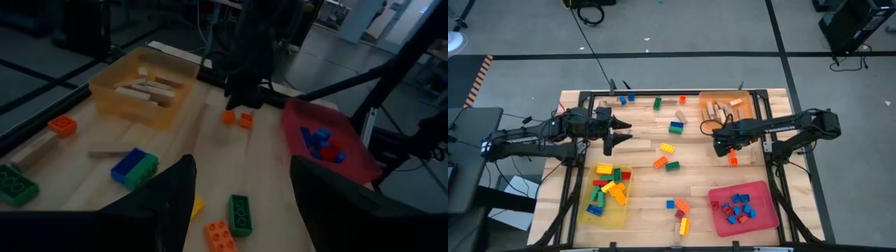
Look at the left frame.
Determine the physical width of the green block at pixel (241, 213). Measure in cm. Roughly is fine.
Somewhere near 4cm.
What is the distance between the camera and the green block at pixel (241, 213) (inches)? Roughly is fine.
Roughly 15in.
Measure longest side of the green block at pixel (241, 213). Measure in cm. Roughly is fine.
Estimated 7cm.
